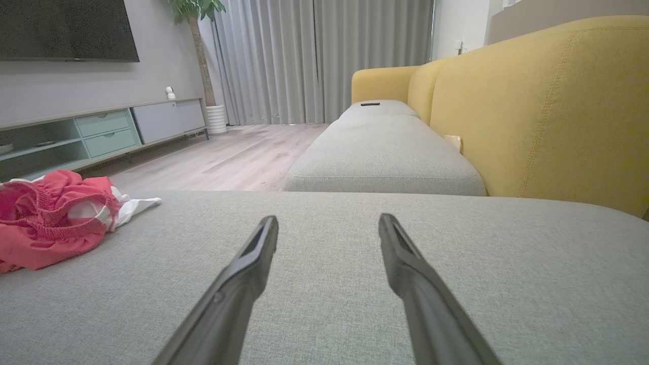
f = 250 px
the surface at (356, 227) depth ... 34.2 cm
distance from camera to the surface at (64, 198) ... 33.7 cm
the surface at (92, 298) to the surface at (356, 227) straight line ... 31.2 cm
